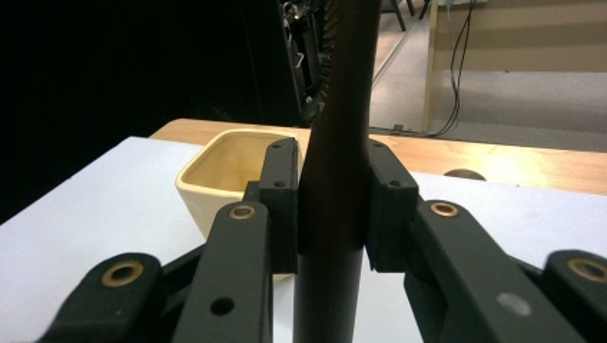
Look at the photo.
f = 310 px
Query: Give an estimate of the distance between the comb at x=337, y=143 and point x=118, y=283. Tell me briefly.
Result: The distance is about 5.7 cm.
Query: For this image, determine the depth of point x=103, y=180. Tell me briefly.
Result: Its depth is about 46.5 cm.
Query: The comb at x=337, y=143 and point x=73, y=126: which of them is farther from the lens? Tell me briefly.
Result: It's point x=73, y=126.
